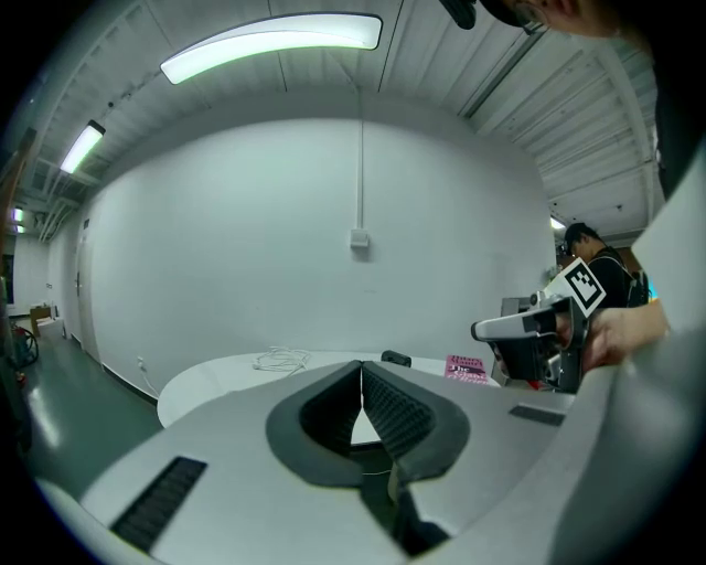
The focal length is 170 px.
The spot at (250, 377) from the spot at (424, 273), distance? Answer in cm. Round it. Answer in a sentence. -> The direct distance between the spot at (250, 377) and the spot at (424, 273) works out to 93 cm.
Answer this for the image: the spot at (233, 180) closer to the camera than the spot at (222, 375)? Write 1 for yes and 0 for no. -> 0
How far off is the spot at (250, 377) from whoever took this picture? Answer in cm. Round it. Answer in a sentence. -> The distance between the lens and the spot at (250, 377) is 51 cm.
